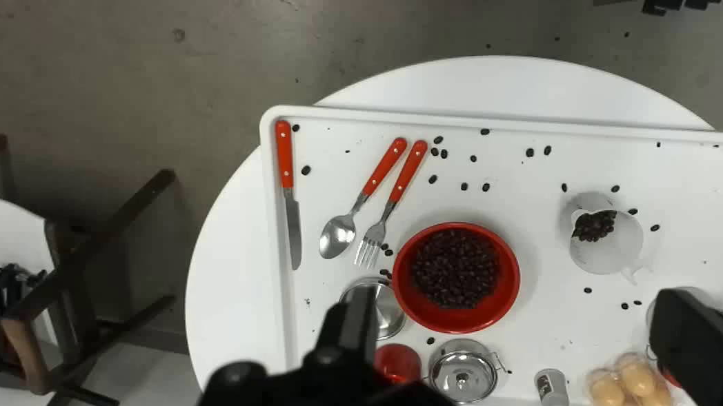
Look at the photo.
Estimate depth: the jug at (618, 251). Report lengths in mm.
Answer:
674mm
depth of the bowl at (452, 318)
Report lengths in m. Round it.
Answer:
0.70m
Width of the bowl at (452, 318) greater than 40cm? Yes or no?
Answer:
No
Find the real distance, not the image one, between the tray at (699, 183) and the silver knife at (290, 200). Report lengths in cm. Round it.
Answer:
53cm
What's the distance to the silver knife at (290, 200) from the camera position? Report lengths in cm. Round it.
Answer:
68cm
